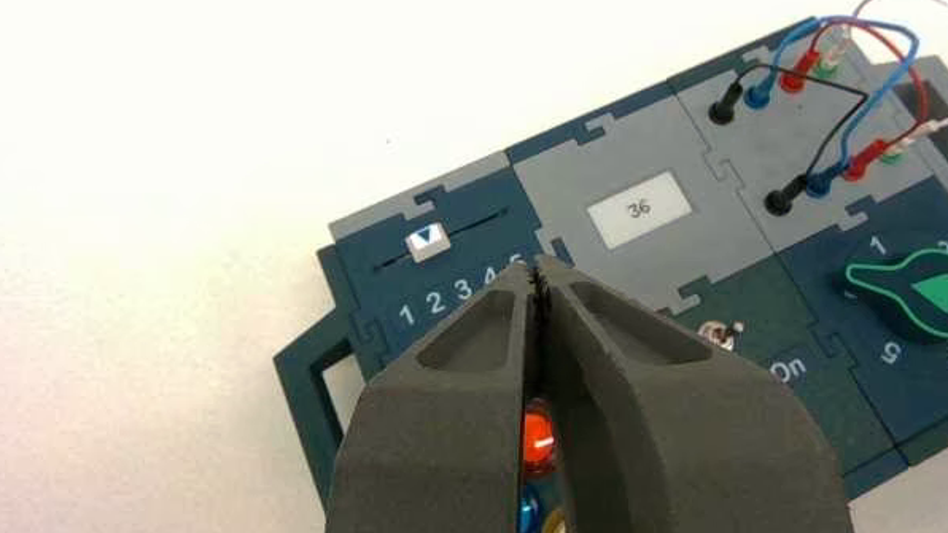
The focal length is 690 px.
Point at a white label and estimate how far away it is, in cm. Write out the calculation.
Pixel: (638, 209)
Edge pixels: (597, 229), (681, 190)
Apparent size = sqrt((681 - 597)^2 + (229 - 190)^2) = 93 px
Physical size: about 4.9 cm
Depth = focal length * physical size / apparent size = 690 * 4.9 / 93 = 36.4 cm
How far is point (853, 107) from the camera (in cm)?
37.3
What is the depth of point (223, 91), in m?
0.484
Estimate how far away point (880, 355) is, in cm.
32.5
